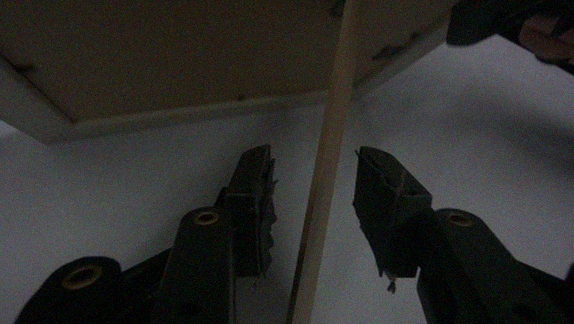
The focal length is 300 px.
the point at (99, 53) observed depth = 12.6 cm
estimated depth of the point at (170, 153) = 20.6 cm
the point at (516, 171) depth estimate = 26.8 cm
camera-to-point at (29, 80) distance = 13.0 cm
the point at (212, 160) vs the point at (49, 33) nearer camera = the point at (49, 33)
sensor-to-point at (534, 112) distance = 32.9 cm
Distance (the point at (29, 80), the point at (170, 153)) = 8.8 cm
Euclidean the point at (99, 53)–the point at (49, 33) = 2.0 cm
